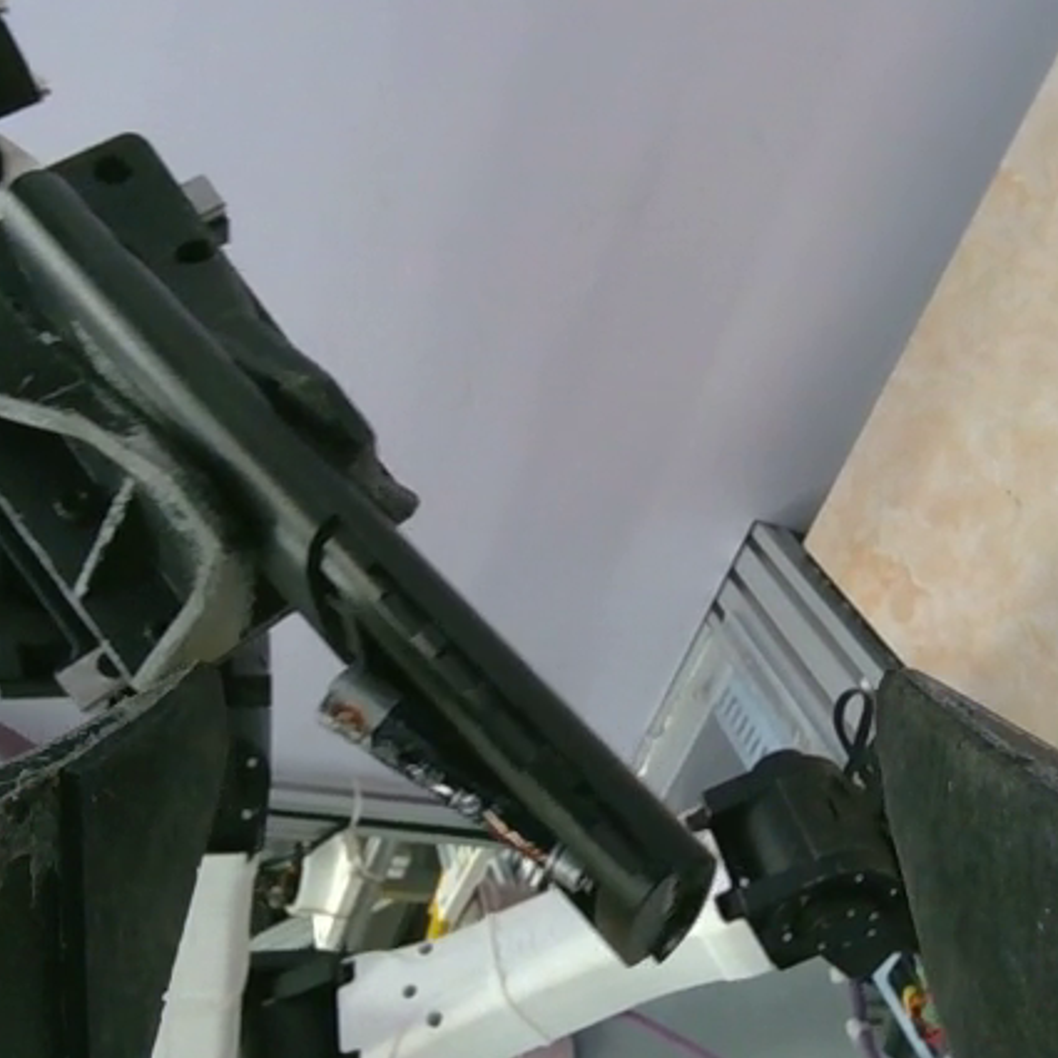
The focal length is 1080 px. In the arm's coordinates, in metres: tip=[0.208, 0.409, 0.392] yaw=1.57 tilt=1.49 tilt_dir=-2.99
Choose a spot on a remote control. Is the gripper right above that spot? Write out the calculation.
Remote control: pixel (499, 685)
Going straight down, the gripper lands at: (549, 686)
Gap right in the picture ≈ 0.019 m (measured in the arm's xy plane; from this camera angle, the point appears left of the landing spot)
Gap up in the picture ≈ -0.010 m
Picture right, in the arm's axes = (cos(yaw), sin(yaw)) = (cos(1.57), sin(1.57)) = (0.001, 1.000)
Picture up, in the arm's axes = (-sin(yaw), cos(yaw)) = (-1.000, 0.001)
Move = gap right × picture right + gap up × picture up = 0.019 × (0.001, 1.000) + (-0.010) × (-1.000, 0.001) = (0.010, 0.019) m
New position = tip + move = (0.208, 0.409) + (0.010, 0.019) = (0.218, 0.428) m
Length of the move = √(0.010² + 0.019²) = 0.021 m
Lined up (within 0.02 m)? 0.021 ≥ 0.02, so no
